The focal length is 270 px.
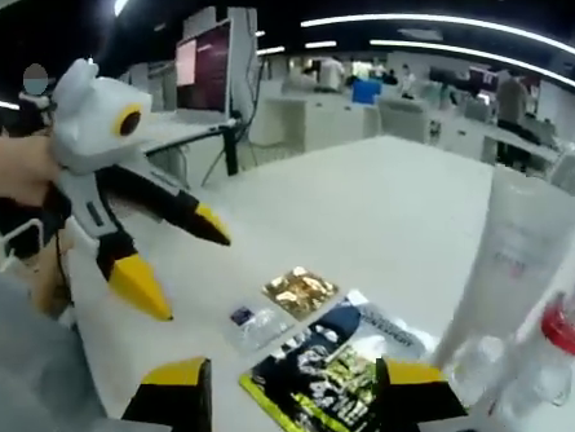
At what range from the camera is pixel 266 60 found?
4.598 m

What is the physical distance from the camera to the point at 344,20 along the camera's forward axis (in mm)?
3967

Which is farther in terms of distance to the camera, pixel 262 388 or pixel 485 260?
pixel 262 388

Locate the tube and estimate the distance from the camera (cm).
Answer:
(512, 259), 10.8 cm

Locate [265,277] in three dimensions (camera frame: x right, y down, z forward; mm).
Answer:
(-27, 75, 329)

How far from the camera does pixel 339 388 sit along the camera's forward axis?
0.626 ft

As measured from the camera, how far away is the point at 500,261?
0.114 m

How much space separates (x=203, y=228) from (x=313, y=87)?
4.516 meters

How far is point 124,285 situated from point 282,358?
15.0 cm

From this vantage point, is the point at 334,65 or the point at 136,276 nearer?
the point at 136,276

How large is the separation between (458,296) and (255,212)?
351 mm

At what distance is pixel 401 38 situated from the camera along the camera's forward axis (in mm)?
3990

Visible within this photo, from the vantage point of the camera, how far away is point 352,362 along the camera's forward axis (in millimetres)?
212

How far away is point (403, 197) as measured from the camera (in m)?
0.529

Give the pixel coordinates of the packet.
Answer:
[324, 375]

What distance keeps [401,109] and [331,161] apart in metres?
1.398

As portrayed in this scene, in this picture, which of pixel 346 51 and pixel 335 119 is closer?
pixel 335 119

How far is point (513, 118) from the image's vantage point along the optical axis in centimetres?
245.1

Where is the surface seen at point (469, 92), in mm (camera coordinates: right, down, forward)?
(3050, -2190, 3571)
